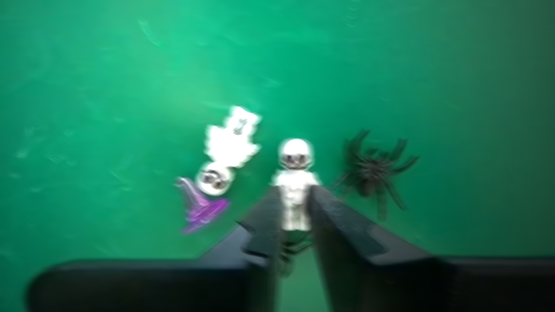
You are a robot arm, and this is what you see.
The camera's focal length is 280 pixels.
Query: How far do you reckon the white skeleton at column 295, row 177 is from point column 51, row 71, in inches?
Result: 4.3 inches
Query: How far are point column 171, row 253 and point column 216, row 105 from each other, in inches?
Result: 2.6 inches
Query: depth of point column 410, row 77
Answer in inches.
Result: 4.0 inches
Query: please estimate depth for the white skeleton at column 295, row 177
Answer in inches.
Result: 4.2 inches
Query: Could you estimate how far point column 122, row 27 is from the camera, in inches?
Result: 4.4 inches
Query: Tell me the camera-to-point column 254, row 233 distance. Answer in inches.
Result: 2.7 inches
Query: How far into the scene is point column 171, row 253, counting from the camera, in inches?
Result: 4.8 inches
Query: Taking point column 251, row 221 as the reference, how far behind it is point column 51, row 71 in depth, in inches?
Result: 1.6 inches
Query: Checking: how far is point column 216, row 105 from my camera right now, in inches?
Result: 4.4 inches
